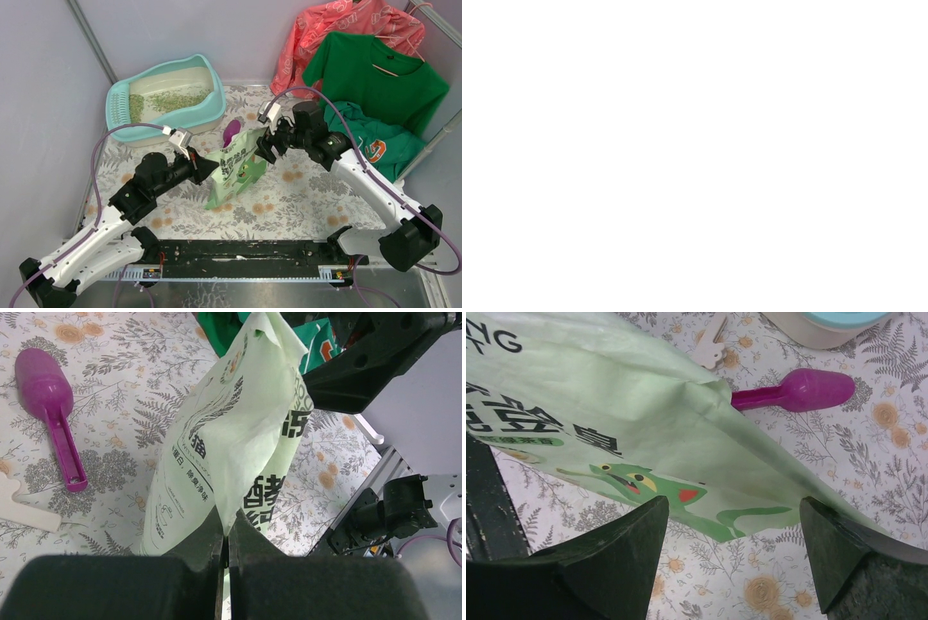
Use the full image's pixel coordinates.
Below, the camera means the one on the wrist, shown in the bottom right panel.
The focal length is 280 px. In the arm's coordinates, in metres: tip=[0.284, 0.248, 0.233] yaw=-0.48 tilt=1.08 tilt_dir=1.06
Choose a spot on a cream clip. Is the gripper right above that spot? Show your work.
Cream clip: at (711, 343)
Going straight down, the gripper lands at: (723, 516)
Offset right in the image ≈ -0.021 m
Offset up in the image ≈ 0.245 m
Image right, in the arm's axes = (cos(yaw), sin(yaw)) = (cos(-0.48), sin(-0.48)) = (0.887, -0.462)
Image up, in the arm's axes = (-sin(yaw), cos(yaw)) = (0.462, 0.887)
Move = offset right · image right + offset up · image up = -0.021 · (0.887, -0.462) + 0.245 · (0.462, 0.887) = (0.095, 0.227) m
New position = tip + move = (0.284, 0.248) + (0.095, 0.227) = (0.379, 0.475) m
Distance to move = √(0.095² + 0.227²) = 0.246 m
Lined up (within 0.02 m)? 0.246 ≥ 0.02, so no
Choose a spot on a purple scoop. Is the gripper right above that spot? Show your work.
Purple scoop: at (807, 390)
Going straight down, the gripper lands at: (723, 516)
Offset right in the image ≈ 0.109 m
Offset up in the image ≈ 0.164 m
Image right, in the arm's axes = (cos(yaw), sin(yaw)) = (cos(-0.48), sin(-0.48)) = (0.887, -0.462)
Image up, in the arm's axes = (-sin(yaw), cos(yaw)) = (0.462, 0.887)
Move = offset right · image right + offset up · image up = 0.109 · (0.887, -0.462) + 0.164 · (0.462, 0.887) = (0.172, 0.095) m
New position = tip + move = (0.284, 0.248) + (0.172, 0.095) = (0.456, 0.343) m
Distance to move = √(0.172² + 0.095²) = 0.196 m
Lined up (within 0.02 m)? 0.196 ≥ 0.02, so no
